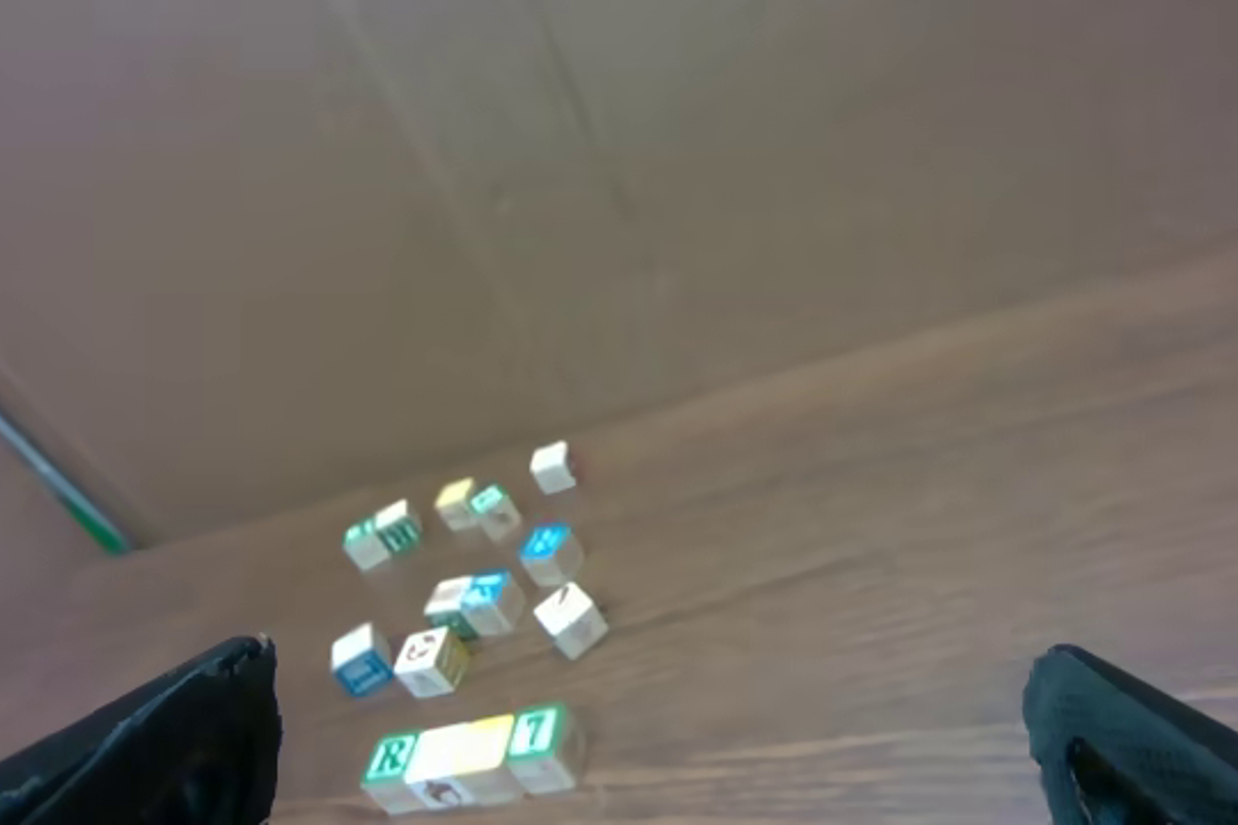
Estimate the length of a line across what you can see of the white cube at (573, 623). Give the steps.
Real span ≈ 3.9 cm
Edge pixels: (552, 594), (590, 645)
Apparent span = √((590 - 552)² + (645 - 594)²) = 64 px
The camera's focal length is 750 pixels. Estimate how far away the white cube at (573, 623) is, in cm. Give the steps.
Distance from the camera = focal length · real span / apparent span = 750 · 3.9 / 64 = 45.7 cm
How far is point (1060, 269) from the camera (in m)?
0.58
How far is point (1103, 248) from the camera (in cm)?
56.8
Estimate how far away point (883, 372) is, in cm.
59.4
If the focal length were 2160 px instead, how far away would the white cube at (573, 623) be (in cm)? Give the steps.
Distance from the camera = focal length · real span / apparent span = 2160 · 3.9 / 64 = 131.6 cm
